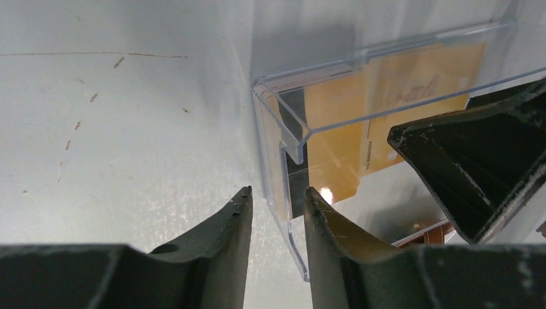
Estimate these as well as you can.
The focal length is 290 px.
Prompt: Distance from camera to the surface at [213, 61] minus distance to the surface at [246, 228]: what is it? Round it.
Response: Approximately 3 cm.

Prompt: Distance between the surface at [117, 147] and the surface at [50, 204] please
Round it.
Response: About 4 cm.

Prompt: How far is the surface at [50, 204] from where the picture was taken? Round it.
Response: Roughly 14 cm from the viewpoint.

Prompt: How far away does the surface at [117, 147] sit from the point where this was shot? Round it.
Response: 14 cm, roughly.

